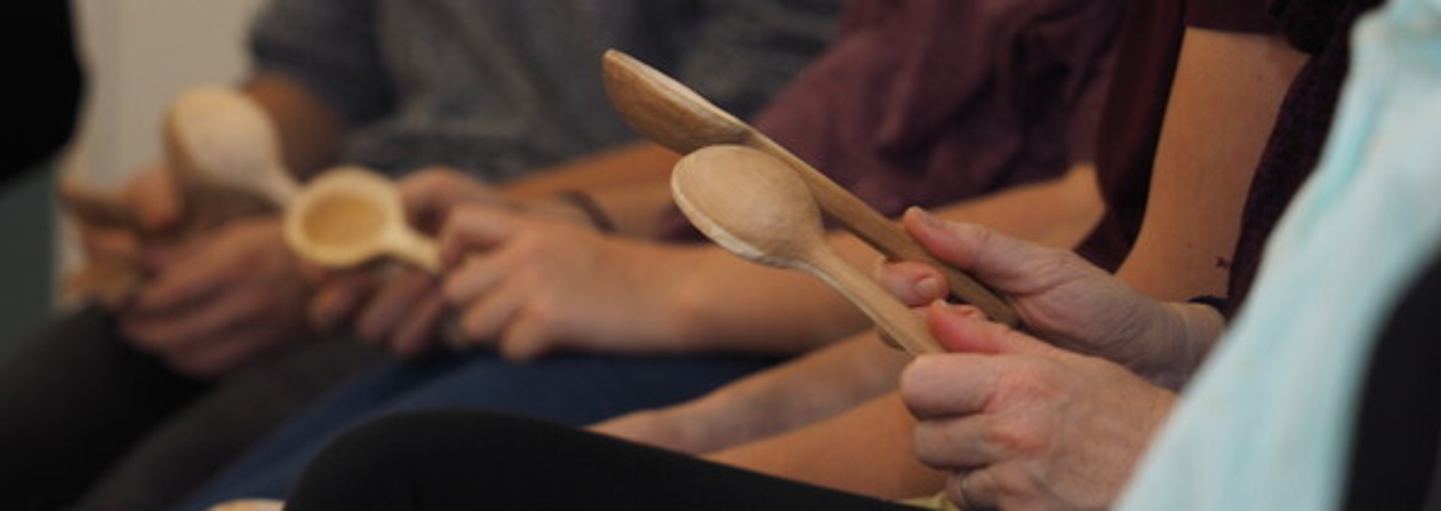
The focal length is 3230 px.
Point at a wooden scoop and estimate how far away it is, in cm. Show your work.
Location: (721, 128)
Edge pixels: (606, 70), (1019, 320)
Apparent size = √((1019 - 606)² + (320 - 70)²) = 483 px
True size ≈ 24.2 cm
Distance from the camera = focal length × true size / apparent size = 3230 × 24.2 / 483 = 161.8 cm
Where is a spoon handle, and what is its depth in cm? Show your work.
Location: (885, 231)
Edge pixels: (750, 137), (1019, 325)
Apparent size = √((1019 - 750)² + (325 - 137)²) = 328 px
True size ≈ 16.4 cm
Distance from the camera = focal length × true size / apparent size = 3230 × 16.4 / 328 = 161.5 cm
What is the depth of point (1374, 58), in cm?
129.0
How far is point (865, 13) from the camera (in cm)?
227.2
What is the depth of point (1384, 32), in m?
1.29
